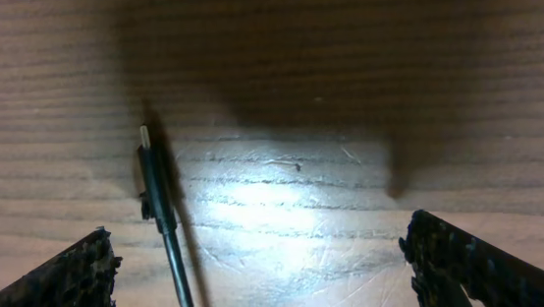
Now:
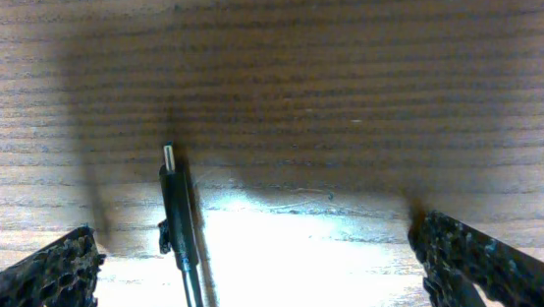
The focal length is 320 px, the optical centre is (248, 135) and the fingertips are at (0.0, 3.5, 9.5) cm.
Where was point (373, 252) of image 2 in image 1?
[340, 218]
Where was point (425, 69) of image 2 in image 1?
[380, 51]
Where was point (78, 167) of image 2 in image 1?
[74, 144]
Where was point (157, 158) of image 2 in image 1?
[137, 136]
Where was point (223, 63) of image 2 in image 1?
[194, 50]
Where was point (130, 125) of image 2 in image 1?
[113, 106]
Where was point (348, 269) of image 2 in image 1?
[317, 233]
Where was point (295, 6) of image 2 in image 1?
out of view
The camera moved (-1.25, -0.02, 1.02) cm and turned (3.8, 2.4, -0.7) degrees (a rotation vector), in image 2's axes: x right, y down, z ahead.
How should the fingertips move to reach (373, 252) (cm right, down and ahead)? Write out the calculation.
Same point in image 1: (340, 218)
Lens distortion: small
Without the rotation = (340, 218) rotated by (-3.8, -2.4, 0.7) degrees = (326, 241)
Shift in x = 326 - 373 = -47 px
Pixels from centre = 326 - 248 = 78 px
Depth = (focal length × move right - pixels from centre × move ahead) / shift = (320 × (-1.25) - 78 × 1.02) / (-47) = (-400 - 79.56) / (-47) = -479.56 / (-47) = 10.2 cm
Right of the camera = (x - centre x) × depth / focal length = (373 - 248) × 10.2 / 320 = 4.0 cm
Down from the camera = (y - centre y) × depth / focal length = (252 - 135) × 10.2 / 320 = 3.7 cm
From the fingertips = (right, down, depth) - fingertips = (4.0, 3.7, 10.2) - (0.0, 3.5, 9.5) = (4.0, 0.2, 0.7) cm
Between the fingers? maybe
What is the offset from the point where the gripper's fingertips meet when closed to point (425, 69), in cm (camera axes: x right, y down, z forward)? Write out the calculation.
Same point in image 1: (380, 51)
Lens distortion: small
Without the rotation = (380, 51) rotated by (-3.8, -2.4, 0.7) degrees = (364, 76)
Shift in x = 364 - 425 = -61 px
Pixels from centre = 364 - 248 = 116 px
Depth = (focal length × move right - pixels from centre × move ahead) / shift = (320 × (-1.25) - 116 × 1.02) / (-61) = (-400 - 118.32) / (-61) = -518.32 / (-61) = 8.5 cm
Right of the camera = (x - centre x) × depth / focal length = (425 - 248) × 8.5 / 320 = 4.7 cm
Down from the camera = (y - centre y) × depth / focal length = (69 - 135) × 8.5 / 320 = -1.8 cm
From the fingertips = (right, down, depth) - fingertips = (4.7, -1.8, 8.5) - (0.0, 3.5, 9.5) = (4.7, -5.3, -1.0) cm
Between the fingers? no
